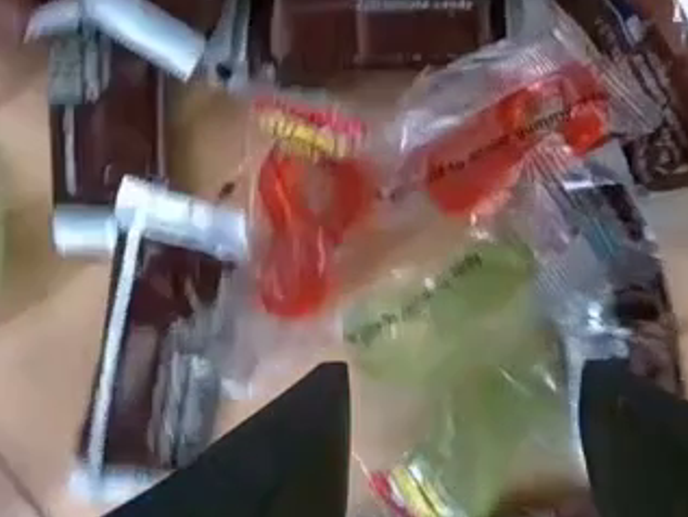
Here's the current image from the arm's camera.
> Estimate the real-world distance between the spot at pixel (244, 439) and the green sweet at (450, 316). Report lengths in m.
0.094 meters
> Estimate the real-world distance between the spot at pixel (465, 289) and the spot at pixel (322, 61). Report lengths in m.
0.061 meters
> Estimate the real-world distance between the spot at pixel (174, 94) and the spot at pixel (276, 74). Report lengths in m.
0.025 meters
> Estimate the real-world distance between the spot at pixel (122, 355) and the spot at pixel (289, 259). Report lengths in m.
0.046 meters
